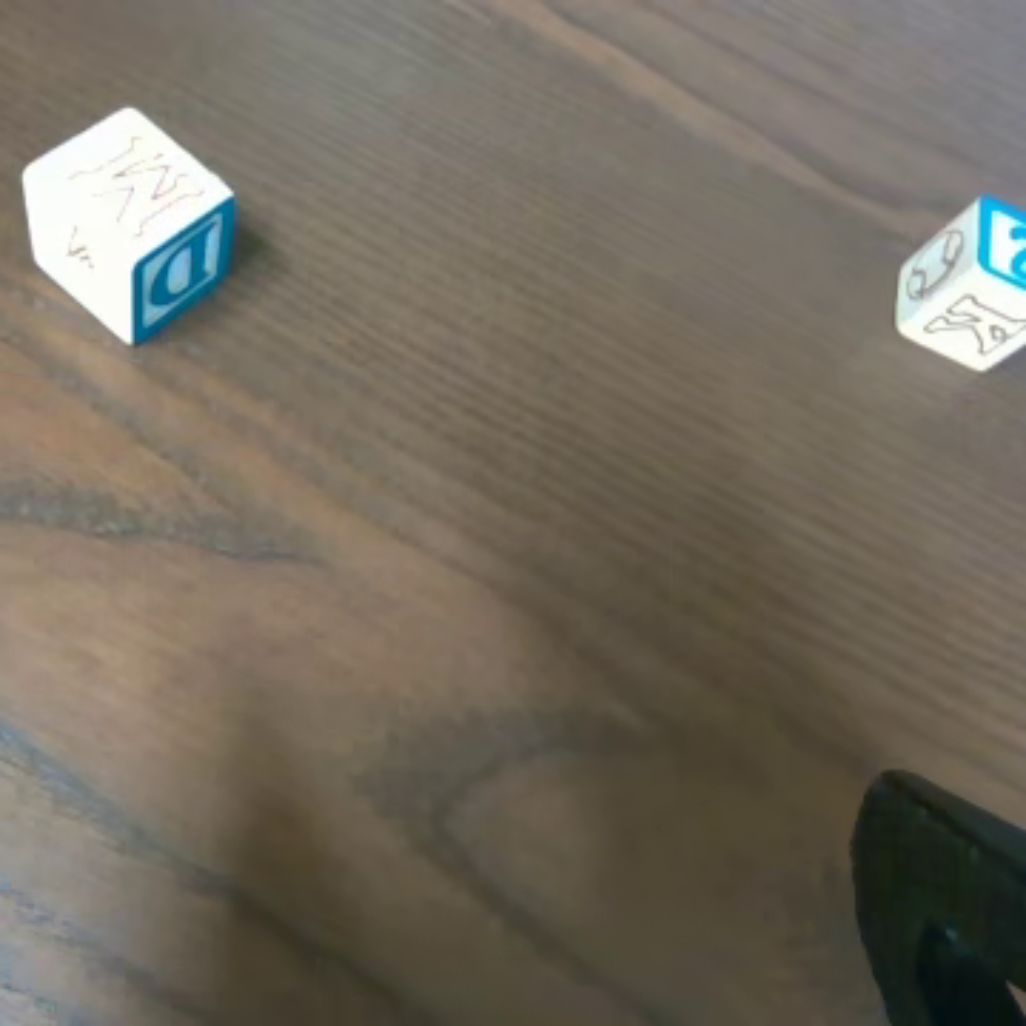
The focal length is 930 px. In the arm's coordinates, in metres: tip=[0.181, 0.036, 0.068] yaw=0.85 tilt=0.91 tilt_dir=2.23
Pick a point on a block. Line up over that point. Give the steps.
Block: pixel (129, 209)
Where the gripper would land: (284, 898)
Gap right in the image ≈ -0.042 m
Gap up in the image ≈ 0.119 m
Image right, in the arm's axes = (cos(yaw), sin(yaw)) = (cos(0.85), sin(0.85)) = (0.660, 0.751)
Image up, in the arm's axes = (-sin(yaw), cos(yaw)) = (-0.751, 0.660)
Move = gap right × image right + gap up × image up = -0.042 × (0.660, 0.751) + 0.119 × (-0.751, 0.660) = (-0.117, 0.047) m
Goal = tip + move = (0.181, 0.036) + (-0.117, 0.047) = (0.064, 0.083) m
Distance to move = √((-0.117)² + 0.047²) = 0.126 m
Lined up to begin with (within 0.02 m)? 0.126 ≥ 0.02, so no
